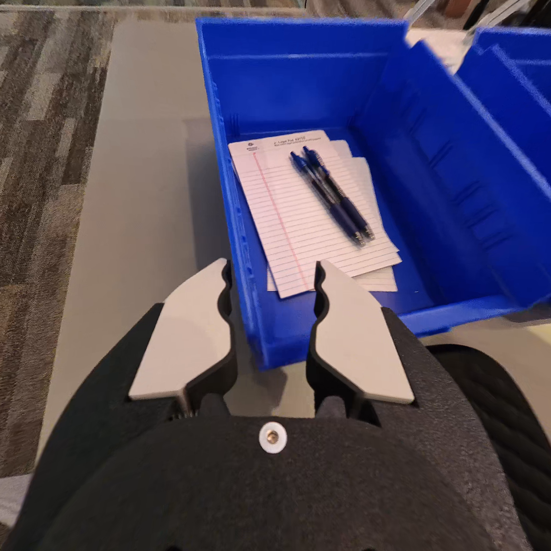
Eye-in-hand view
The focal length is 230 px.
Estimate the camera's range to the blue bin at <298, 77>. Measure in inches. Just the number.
10.0
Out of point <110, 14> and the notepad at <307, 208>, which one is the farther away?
point <110, 14>
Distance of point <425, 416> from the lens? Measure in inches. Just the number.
2.3
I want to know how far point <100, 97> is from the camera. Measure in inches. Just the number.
54.6
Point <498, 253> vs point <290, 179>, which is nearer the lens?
point <498, 253>
